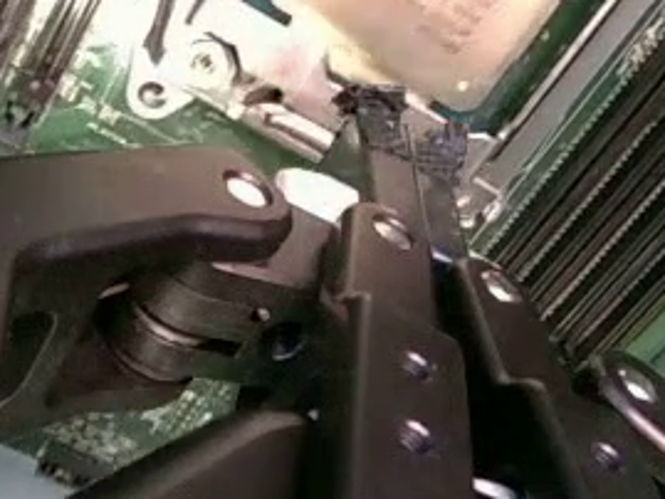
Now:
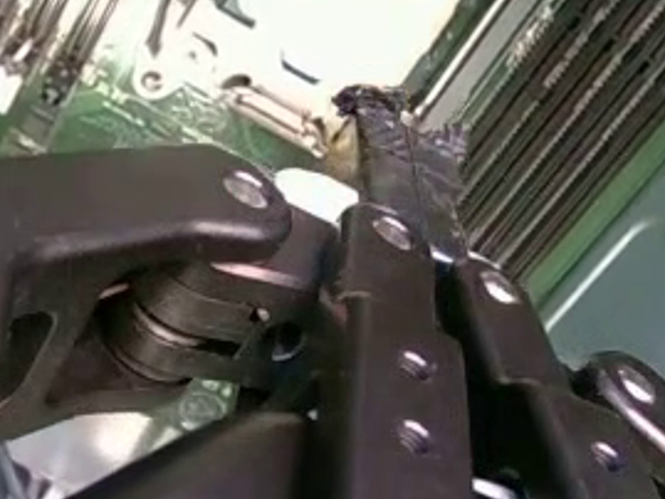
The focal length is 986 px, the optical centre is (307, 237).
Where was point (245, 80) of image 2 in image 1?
[276, 94]
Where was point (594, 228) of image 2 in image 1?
out of view
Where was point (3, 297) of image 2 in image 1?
on the gripper
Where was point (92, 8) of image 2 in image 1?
out of view
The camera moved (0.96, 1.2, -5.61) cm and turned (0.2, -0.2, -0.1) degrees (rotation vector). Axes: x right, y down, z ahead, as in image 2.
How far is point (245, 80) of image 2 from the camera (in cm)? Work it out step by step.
In image 1: (276, 94)
Lens distortion: small
Without the rotation = (276, 94) rotated by (-0.2, 0.2, 0.1) degrees = (280, 97)
Shift in x = 280 − 245 = 35 px
Pixels from centre = 280 − 307 = -27 px
Depth = (focal length × move right − pixels from centre × move ahead) ÷ shift = (986 × 0.96 − (-27) × (-5.61)) ÷ 35 = (946.56 − 151.47) ÷ 35 = 795.09 ÷ 35 = 22.7 cm
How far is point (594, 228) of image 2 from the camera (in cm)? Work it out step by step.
In image 1: out of view, so can't triangulate
Estimated depth ≈ 25.2 cm
